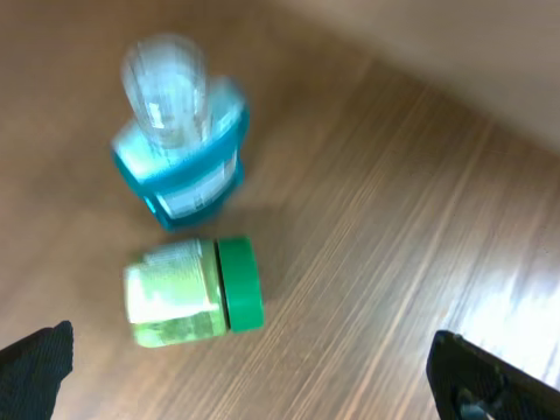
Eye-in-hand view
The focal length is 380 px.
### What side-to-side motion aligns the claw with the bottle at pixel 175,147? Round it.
Left by 4 centimetres

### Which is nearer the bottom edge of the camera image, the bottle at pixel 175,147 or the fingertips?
The fingertips

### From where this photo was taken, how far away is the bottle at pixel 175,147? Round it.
19 centimetres

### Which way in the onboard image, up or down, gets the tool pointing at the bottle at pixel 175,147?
Up

